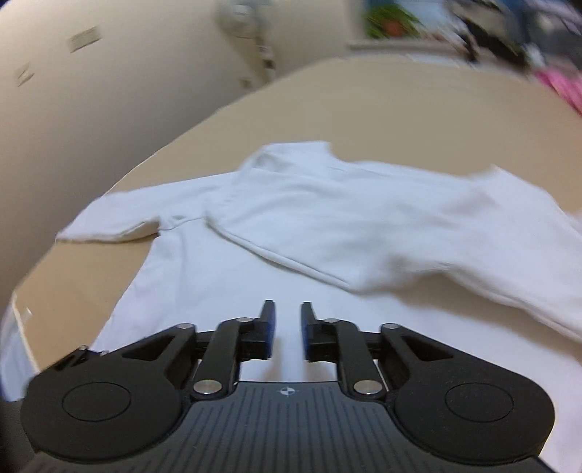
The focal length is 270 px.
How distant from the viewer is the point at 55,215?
1.029 m

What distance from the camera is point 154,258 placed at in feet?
0.979

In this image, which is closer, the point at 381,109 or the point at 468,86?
the point at 381,109

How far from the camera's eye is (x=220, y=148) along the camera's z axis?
512 mm

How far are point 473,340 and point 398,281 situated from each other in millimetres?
79

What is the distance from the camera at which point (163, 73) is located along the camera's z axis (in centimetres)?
128.9

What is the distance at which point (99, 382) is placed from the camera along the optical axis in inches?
1.96

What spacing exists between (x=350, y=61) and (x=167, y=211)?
3.605ft

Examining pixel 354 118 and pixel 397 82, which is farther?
pixel 397 82

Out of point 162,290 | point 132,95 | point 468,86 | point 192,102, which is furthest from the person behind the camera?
point 192,102

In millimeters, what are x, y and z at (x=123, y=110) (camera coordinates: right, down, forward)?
(-922, -742, 1179)

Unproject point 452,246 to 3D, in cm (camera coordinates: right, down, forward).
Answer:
(13.5, 0.2, 19.6)

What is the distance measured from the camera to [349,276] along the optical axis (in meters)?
0.218

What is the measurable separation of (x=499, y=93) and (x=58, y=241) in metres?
1.231

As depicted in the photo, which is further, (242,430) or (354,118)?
(354,118)

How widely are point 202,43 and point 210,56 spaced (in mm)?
120

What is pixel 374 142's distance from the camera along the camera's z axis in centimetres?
40.6

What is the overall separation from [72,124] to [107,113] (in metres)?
0.212

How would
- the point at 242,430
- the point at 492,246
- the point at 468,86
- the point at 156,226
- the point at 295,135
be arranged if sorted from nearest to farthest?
the point at 242,430 → the point at 492,246 → the point at 156,226 → the point at 295,135 → the point at 468,86

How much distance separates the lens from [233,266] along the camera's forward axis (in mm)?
231

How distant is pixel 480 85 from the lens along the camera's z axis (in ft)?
1.992

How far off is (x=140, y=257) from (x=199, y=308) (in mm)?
166

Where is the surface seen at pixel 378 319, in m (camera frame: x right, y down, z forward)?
(0.067, 0.056, 0.191)
